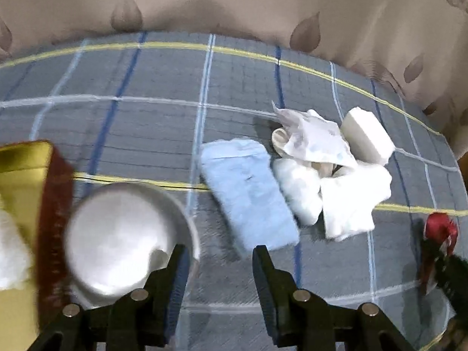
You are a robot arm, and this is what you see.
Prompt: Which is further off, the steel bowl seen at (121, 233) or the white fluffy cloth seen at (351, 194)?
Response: the white fluffy cloth

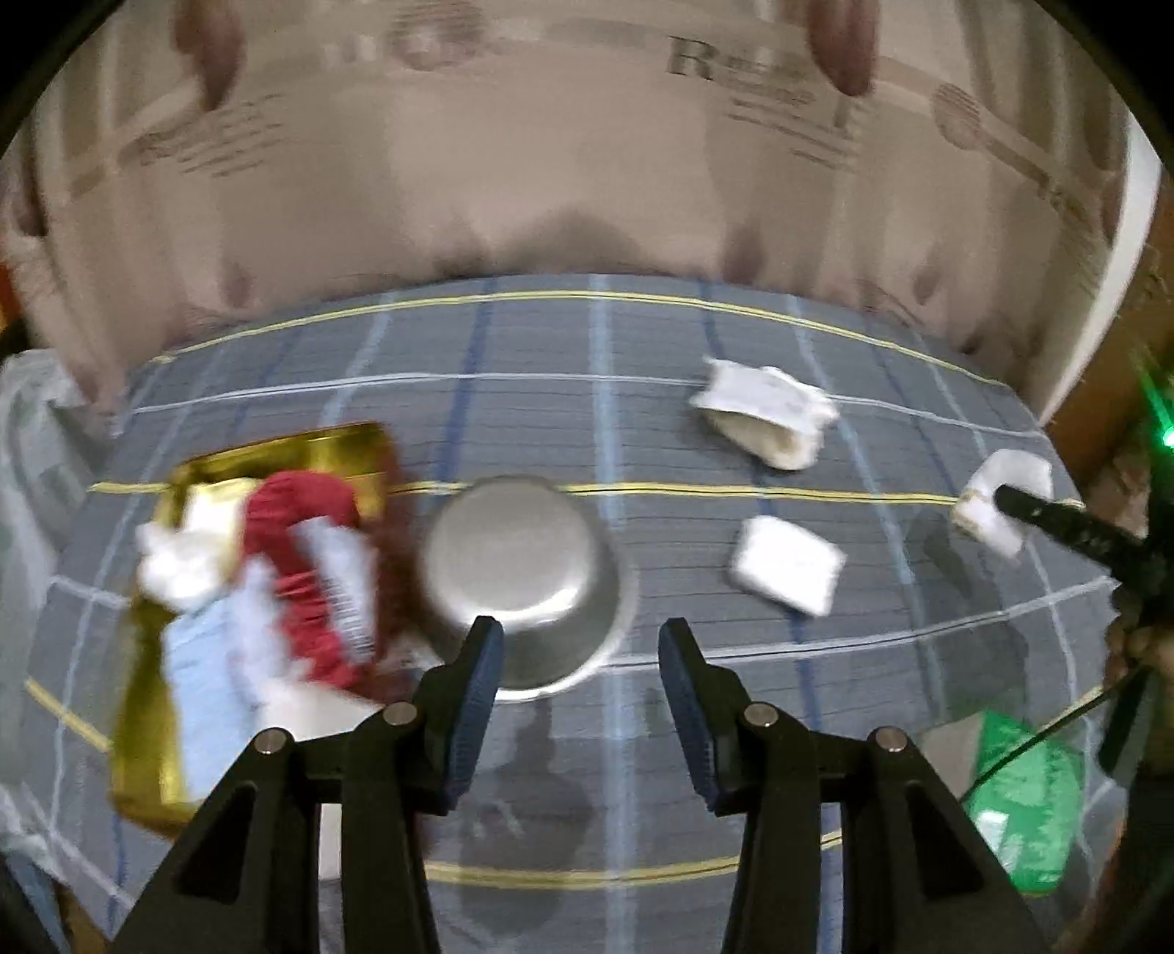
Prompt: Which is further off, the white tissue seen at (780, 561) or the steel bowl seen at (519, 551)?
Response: the white tissue

